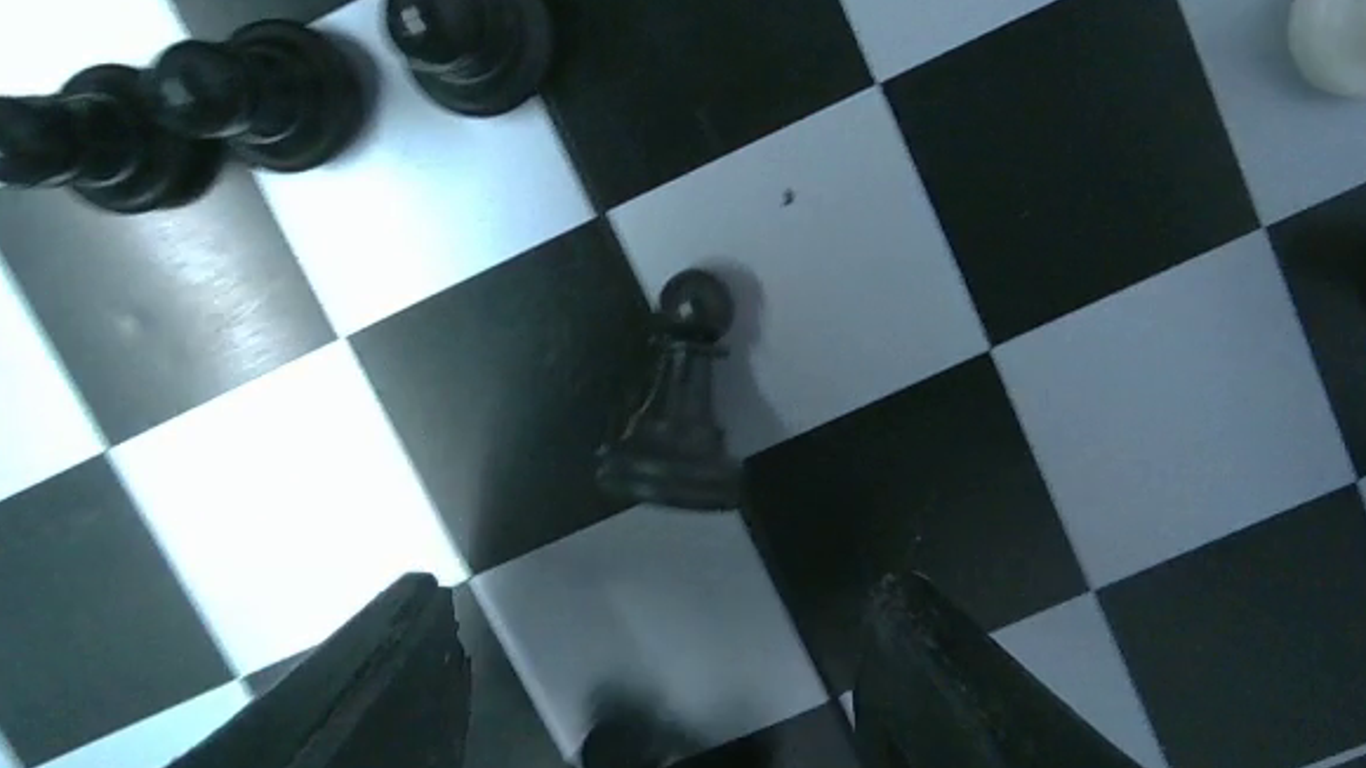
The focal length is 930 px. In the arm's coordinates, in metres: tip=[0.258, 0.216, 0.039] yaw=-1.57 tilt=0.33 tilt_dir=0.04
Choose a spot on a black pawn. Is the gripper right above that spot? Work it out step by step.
Black pawn: pixel (472, 29)
Where the gripper would land: (660, 576)
Error right in the picture ~ -0.016 m
Error up in the picture ~ 0.058 m
Picture right, in the arm's axes = (cos(yaw), sin(yaw)) = (cos(-1.57), sin(-1.57)) = (0.001, -1.000)
Picture up, in the arm's axes = (-sin(yaw), cos(yaw)) = (1.000, 0.001)
Move = error right * picture right + error up * picture up = -0.016 * (0.001, -1.000) + 0.058 * (1.000, 0.001) = (0.058, 0.016) m
Target = tip + move = (0.258, 0.216) + (0.058, 0.016) = (0.316, 0.232) m
Distance to move = sqrt(0.058**2 + 0.016**2) = 0.060 m
Lined up (within 0.02 m)? 0.060 >= 0.02, so no
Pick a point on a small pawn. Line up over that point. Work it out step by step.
Small pawn: pixel (85, 140)
Where the gripper would land: (660, 576)
Error right in the picture ~ -0.053 m
Error up in the picture ~ 0.049 m
Picture right, in the arm's axes = (cos(yaw), sin(yaw)) = (cos(-1.57), sin(-1.57)) = (0.001, -1.000)
Picture up, in the arm's axes = (-sin(yaw), cos(yaw)) = (1.000, 0.001)
Move = error right * picture right + error up * picture up = -0.053 * (0.001, -1.000) + 0.049 * (1.000, 0.001) = (0.049, 0.053) m
Target = tip + move = (0.258, 0.216) + (0.049, 0.053) = (0.307, 0.269) m
Distance to move = sqrt(0.049**2 + 0.053**2) = 0.072 m
Lined up before the move (within 0.02 m)? 0.072 >= 0.02, so no
